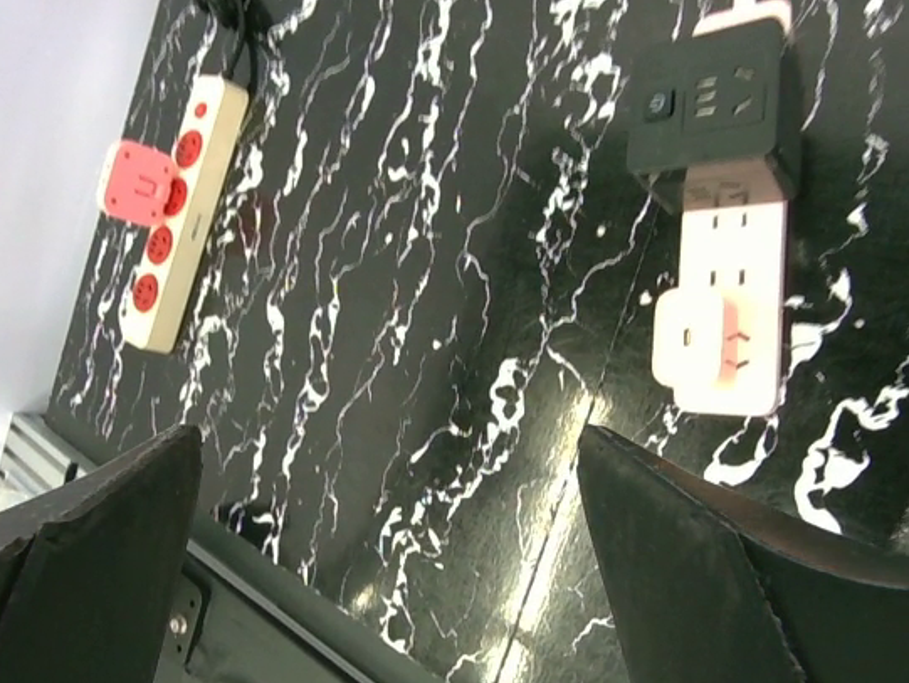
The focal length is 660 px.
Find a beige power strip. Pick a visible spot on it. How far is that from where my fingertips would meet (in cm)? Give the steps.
Where the fingertips would meet: pixel (386, 443), depth ≈ 14.9 cm
Beige power strip: pixel (158, 295), depth ≈ 58.4 cm
Forward = object depth − fingertip depth = 58.4 − 14.9 = 43.5 cm
Right of the fingertips ≈ -20.8 cm
Down from the fingertips ≈ -7.4 cm
Total distance = √(forward² + right² + down²) = √(43.5² + (-20.8)² + (-7.4)²) = 48.8 cm
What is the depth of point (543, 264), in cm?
40.0
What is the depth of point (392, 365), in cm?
45.8
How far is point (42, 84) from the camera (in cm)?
69.9
